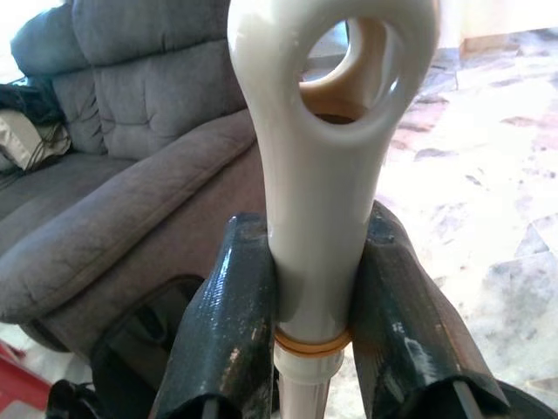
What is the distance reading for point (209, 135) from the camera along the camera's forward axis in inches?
33.66

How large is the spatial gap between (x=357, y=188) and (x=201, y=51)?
900 millimetres

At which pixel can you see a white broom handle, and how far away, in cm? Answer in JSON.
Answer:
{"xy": [316, 217], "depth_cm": 6.4}

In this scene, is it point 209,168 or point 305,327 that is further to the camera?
point 209,168

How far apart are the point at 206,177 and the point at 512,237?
0.88 meters

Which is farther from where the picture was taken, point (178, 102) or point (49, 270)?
point (178, 102)

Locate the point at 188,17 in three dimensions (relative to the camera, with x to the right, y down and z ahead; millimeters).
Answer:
(-217, -447, 829)

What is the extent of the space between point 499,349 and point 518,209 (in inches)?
20.01

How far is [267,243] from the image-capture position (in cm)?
7.3

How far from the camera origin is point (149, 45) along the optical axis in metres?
0.95

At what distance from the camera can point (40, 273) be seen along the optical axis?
591 millimetres

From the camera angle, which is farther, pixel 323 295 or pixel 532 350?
pixel 532 350

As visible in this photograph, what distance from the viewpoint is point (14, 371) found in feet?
3.16

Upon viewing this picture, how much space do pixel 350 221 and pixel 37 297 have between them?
672 millimetres

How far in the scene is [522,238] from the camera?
1015mm

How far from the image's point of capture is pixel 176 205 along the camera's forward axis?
780mm

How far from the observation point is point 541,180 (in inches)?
46.69

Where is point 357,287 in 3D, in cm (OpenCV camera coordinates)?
(1.6, 1.7, 7.6)
